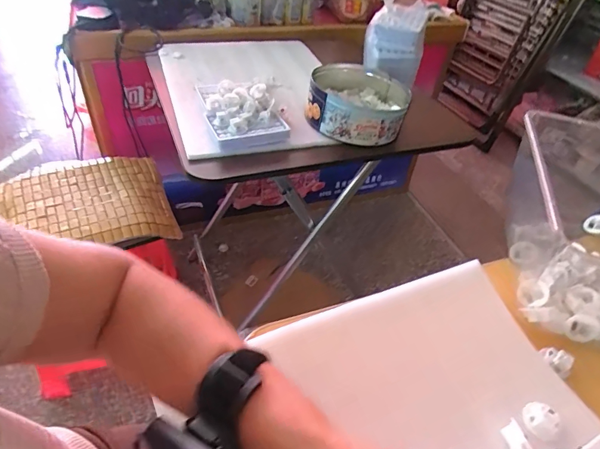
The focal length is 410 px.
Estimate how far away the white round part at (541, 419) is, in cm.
37.1
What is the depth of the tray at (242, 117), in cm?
74.1
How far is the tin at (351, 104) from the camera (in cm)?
78.3
